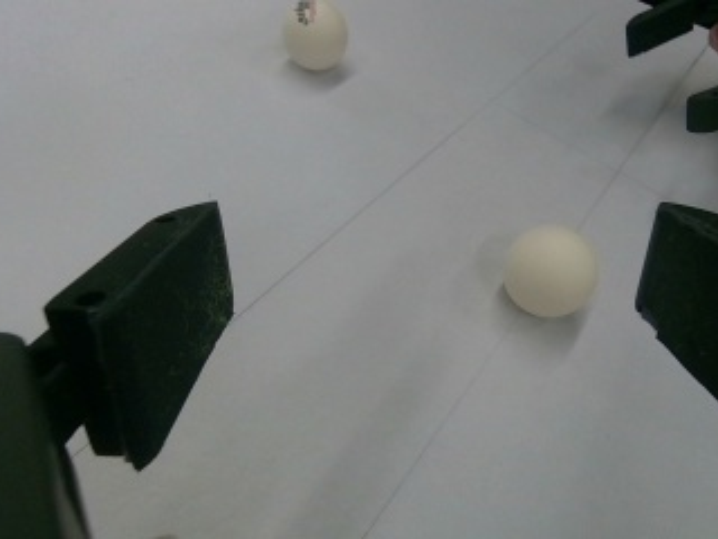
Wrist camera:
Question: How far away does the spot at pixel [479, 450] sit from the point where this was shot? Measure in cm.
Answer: I'd estimate 17.9 cm.

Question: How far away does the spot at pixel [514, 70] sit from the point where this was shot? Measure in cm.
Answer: I'd estimate 33.9 cm.

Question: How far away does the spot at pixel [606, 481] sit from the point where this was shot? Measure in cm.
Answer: I'd estimate 17.5 cm.

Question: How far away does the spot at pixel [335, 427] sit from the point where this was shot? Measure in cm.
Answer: I'd estimate 18.1 cm.

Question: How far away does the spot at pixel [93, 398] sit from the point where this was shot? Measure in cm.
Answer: I'd estimate 7.0 cm.

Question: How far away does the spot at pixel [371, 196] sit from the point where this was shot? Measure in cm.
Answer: I'd estimate 25.2 cm.

